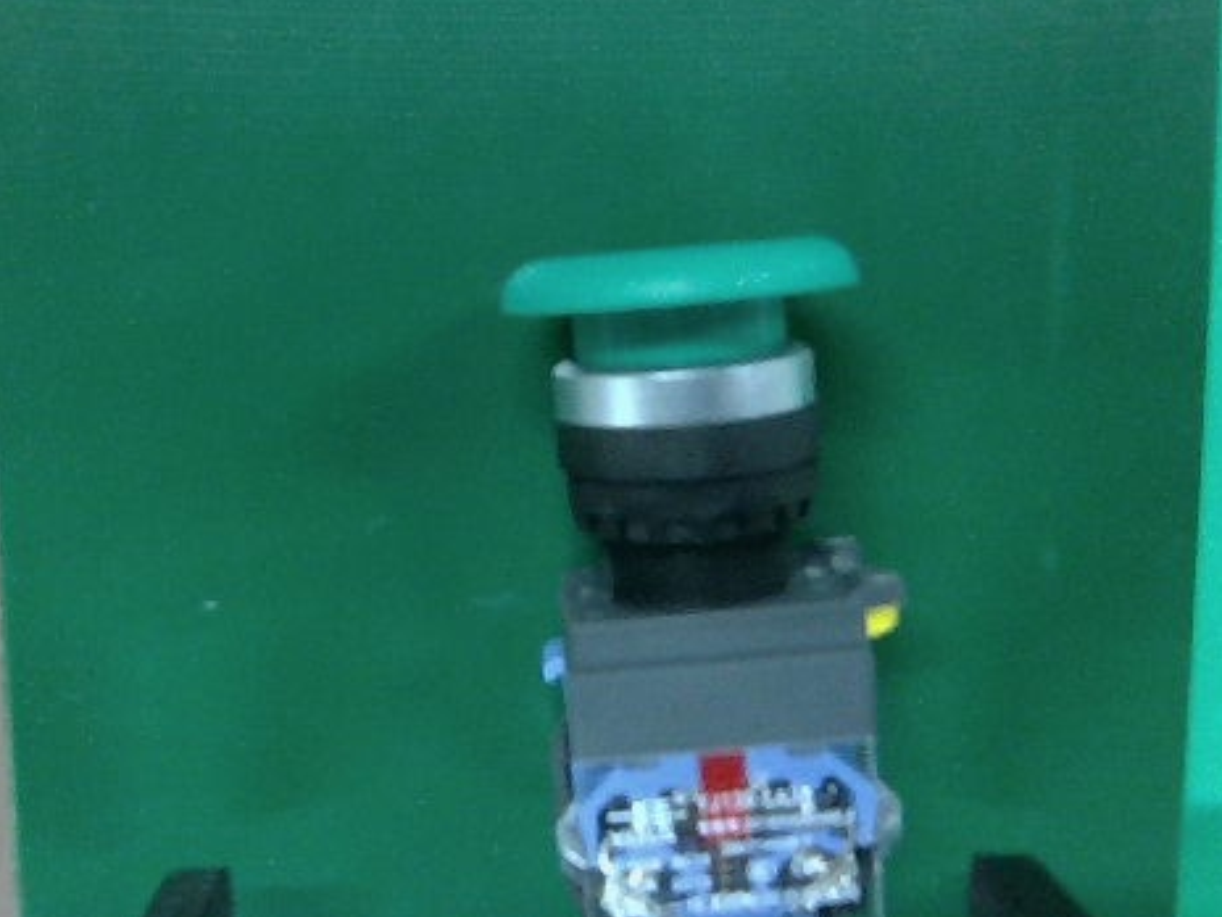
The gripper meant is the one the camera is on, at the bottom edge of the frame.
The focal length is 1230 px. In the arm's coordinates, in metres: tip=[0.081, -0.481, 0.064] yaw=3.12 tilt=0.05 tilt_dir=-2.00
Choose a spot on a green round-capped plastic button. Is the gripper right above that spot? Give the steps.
Green round-capped plastic button: at (699, 304)
Going straight down, the gripper lands at: (593, 891)
Gap right in the image ≈ 0.010 m
Gap up in the image ≈ 0.075 m
Image right, in the arm's axes = (cos(yaw), sin(yaw)) = (cos(3.12), sin(3.12)) = (-1.000, 0.022)
Image up, in the arm's axes = (-sin(yaw), cos(yaw)) = (-0.022, -1.000)
Move = gap right × image right + gap up × image up = 0.010 × (-1.000, 0.022) + 0.075 × (-0.022, -1.000) = (-0.012, -0.075) m
Target = tip + move = (0.081, -0.481) + (-0.012, -0.075) = (0.069, -0.556) m
Length of the move = √((-0.012)² + (-0.075)²) = 0.076 m
Lined up (within 0.02 m)? 0.076 ≥ 0.02, so no
